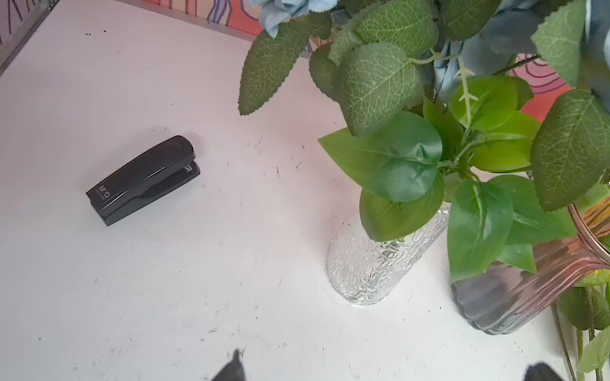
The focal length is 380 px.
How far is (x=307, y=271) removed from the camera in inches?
17.29

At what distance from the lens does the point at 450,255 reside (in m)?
0.18

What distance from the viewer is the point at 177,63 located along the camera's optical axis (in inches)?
21.52

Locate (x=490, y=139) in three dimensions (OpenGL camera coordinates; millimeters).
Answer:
(95, 24, -179)

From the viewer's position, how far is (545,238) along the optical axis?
19.0 centimetres

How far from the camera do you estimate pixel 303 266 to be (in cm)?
44.1

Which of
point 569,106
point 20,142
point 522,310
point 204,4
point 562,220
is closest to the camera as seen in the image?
point 569,106

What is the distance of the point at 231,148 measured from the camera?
0.50m

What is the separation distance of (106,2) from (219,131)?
0.24m

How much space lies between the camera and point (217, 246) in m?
0.44

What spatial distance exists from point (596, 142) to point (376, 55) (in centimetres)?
10.2

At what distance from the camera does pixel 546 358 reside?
0.44 meters

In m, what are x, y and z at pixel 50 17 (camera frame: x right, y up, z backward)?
(-0.309, 0.204, -0.541)

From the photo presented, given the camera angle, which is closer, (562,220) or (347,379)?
(562,220)

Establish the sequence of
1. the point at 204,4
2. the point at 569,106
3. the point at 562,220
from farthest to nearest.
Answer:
1. the point at 204,4
2. the point at 562,220
3. the point at 569,106

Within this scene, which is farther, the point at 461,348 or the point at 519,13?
the point at 461,348

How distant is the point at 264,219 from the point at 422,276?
203 millimetres

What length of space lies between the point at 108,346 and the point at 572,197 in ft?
1.26

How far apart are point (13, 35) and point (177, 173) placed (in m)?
0.29

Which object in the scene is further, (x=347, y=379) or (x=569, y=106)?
(x=347, y=379)

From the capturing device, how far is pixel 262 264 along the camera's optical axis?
1.427 ft

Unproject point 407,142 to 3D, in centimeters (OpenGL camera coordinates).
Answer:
(5.2, 2.3, -18.2)

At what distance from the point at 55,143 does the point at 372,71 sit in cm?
40.9
